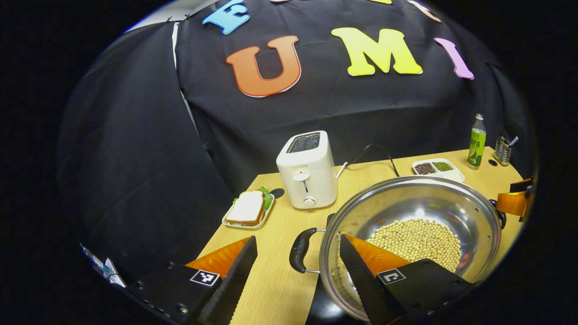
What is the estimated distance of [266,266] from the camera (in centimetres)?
24.7

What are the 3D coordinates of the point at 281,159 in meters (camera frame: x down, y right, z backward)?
(-0.007, -0.016, -0.351)

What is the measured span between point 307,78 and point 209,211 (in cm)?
74.0

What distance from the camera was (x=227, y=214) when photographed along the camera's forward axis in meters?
0.39

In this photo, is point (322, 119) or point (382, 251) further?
point (322, 119)

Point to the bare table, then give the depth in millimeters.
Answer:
(272, 289), 194 millimeters

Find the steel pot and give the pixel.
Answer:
[409,198]

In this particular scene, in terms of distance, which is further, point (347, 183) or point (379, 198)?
point (347, 183)

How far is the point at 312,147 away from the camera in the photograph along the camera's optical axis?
1.211 feet

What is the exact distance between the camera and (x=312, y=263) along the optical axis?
9.28 inches

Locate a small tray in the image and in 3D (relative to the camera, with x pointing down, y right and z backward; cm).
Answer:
(259, 221), at (15.9, -7.2, -35.6)

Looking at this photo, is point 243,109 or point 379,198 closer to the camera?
point 379,198

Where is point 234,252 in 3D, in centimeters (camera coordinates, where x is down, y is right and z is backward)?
(7.6, -4.3, -10.1)

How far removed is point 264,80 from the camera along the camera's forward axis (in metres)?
0.54

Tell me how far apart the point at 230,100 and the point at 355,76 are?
0.49m

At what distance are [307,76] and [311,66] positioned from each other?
49mm

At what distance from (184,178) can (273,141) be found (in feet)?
1.34

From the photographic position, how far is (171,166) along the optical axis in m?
0.51

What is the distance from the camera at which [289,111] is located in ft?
1.91

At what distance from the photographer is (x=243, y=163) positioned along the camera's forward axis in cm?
71.3

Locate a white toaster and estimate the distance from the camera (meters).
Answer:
[307,170], 0.333 meters
